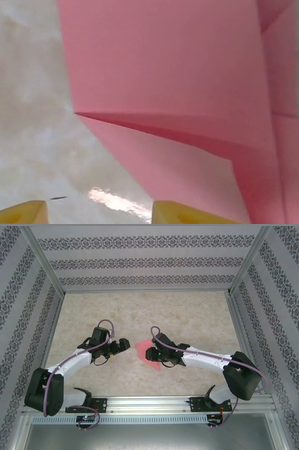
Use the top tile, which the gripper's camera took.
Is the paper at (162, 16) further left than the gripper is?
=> no
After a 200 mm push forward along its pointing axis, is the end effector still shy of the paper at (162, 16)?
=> no
